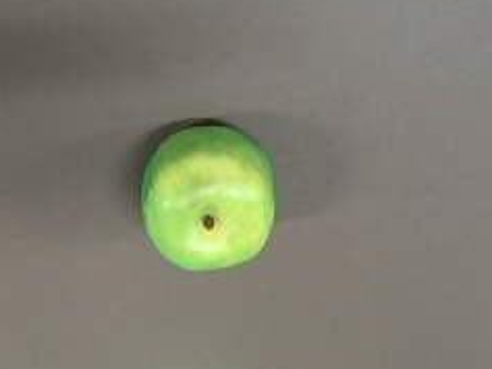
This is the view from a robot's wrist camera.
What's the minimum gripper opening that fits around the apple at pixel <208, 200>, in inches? Approx. 3 in
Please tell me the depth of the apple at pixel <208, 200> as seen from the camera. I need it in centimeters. Approx. 44 cm
